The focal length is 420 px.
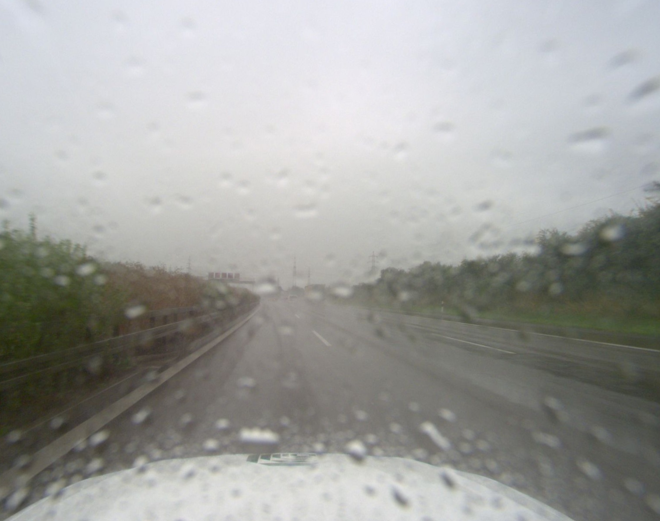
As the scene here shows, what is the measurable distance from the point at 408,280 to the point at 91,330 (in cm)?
5517

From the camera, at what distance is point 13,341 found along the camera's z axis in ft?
14.6

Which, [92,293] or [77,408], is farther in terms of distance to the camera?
[92,293]

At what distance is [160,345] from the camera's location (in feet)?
37.7

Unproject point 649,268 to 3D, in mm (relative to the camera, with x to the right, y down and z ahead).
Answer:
(16030, 542, 23993)

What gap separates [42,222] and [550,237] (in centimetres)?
3424

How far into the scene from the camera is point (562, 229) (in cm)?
3294

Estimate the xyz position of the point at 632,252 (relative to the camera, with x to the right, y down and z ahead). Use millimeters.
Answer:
(16381, -248, 25857)

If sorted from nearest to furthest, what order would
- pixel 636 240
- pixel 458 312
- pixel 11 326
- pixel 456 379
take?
1. pixel 11 326
2. pixel 456 379
3. pixel 636 240
4. pixel 458 312

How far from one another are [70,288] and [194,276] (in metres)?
13.0

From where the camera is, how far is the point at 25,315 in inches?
167

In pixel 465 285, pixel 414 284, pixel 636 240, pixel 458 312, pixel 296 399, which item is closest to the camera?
pixel 296 399

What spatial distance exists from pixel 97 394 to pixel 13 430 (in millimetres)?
1748

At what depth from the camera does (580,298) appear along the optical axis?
27619 millimetres

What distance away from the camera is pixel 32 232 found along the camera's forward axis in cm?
533

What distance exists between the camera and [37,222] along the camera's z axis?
5332 millimetres

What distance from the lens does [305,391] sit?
6601 mm

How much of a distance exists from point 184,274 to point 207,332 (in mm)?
2364

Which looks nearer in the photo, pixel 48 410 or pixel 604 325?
pixel 48 410

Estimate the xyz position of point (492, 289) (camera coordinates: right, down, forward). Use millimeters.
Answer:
(13378, 2591, 37833)

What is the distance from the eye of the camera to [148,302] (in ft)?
36.2

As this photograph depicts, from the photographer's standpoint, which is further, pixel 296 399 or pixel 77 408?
pixel 296 399

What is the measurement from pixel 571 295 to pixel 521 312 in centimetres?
306
